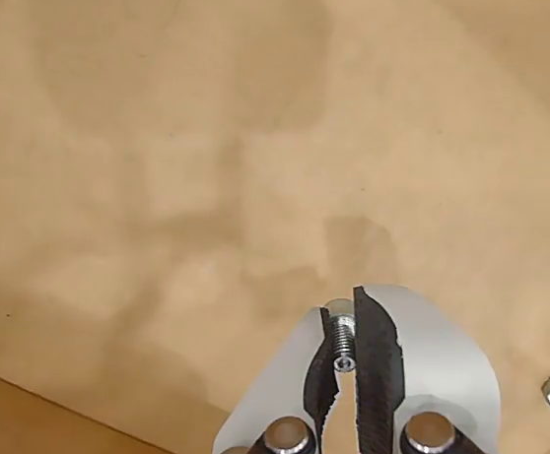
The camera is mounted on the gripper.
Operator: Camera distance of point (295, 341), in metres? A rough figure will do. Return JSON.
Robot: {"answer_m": 0.12}
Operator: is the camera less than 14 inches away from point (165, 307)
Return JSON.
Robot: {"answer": true}
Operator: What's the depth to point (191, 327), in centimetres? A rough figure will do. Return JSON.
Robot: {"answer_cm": 16}
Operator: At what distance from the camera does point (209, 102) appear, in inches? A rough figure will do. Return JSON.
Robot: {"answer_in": 5}
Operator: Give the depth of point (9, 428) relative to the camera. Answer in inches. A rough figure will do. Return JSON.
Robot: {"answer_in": 6}
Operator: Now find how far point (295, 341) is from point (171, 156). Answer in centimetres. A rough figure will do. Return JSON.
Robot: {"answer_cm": 6}
